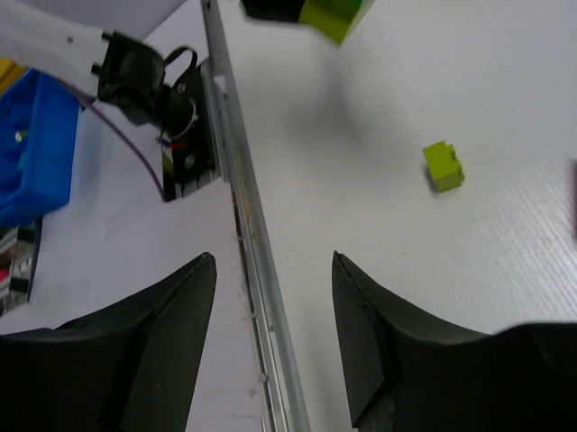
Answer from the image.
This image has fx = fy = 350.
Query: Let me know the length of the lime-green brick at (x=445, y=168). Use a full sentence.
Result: The real-world length of the lime-green brick at (x=445, y=168) comes to approximately 1.6 inches.
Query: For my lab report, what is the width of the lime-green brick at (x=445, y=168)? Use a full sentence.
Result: The breadth of the lime-green brick at (x=445, y=168) is about 0.9 inches.
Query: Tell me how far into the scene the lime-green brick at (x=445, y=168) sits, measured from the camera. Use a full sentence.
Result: The range from the camera to the lime-green brick at (x=445, y=168) is 11.3 inches.
